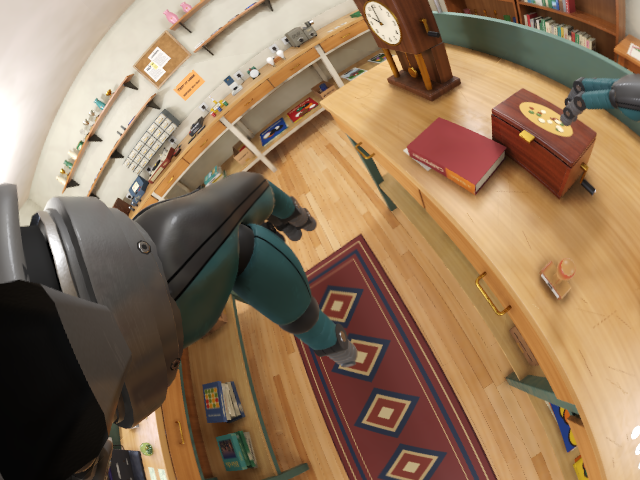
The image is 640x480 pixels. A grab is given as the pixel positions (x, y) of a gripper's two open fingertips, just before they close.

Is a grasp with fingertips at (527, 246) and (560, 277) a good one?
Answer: No

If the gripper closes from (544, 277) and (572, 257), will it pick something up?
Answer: Yes

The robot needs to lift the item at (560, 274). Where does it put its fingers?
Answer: [[552, 260], [571, 286]]

